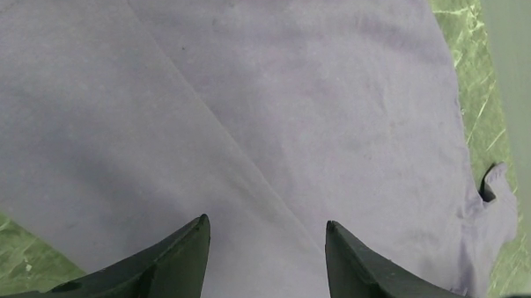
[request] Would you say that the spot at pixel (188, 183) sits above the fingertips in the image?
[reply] Yes.
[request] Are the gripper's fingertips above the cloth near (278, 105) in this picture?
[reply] No.
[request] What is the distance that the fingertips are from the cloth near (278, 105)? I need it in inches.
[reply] 4.3 inches.
